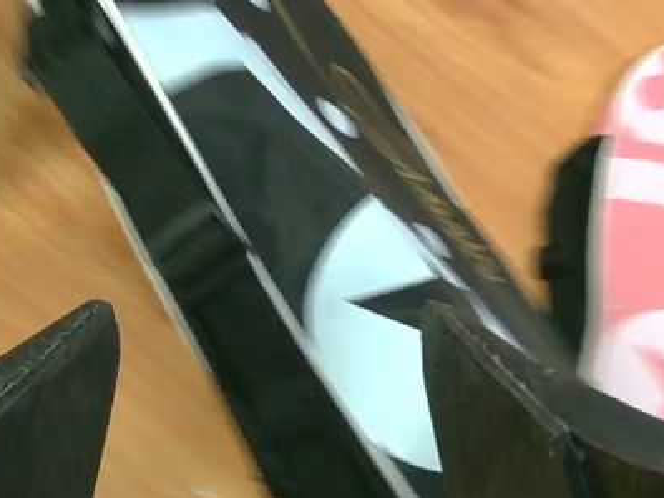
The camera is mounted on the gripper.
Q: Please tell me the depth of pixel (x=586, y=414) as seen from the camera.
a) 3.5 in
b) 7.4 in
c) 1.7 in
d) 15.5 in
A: a)
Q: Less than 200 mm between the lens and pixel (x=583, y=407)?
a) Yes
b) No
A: a)
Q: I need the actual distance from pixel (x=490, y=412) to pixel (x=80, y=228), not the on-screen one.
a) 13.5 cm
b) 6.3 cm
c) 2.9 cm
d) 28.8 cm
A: d)
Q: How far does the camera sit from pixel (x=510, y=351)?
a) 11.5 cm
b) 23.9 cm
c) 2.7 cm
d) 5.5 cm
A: a)
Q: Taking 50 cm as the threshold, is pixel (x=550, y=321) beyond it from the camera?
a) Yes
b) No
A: b)
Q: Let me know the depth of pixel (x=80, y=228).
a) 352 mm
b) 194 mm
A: a)
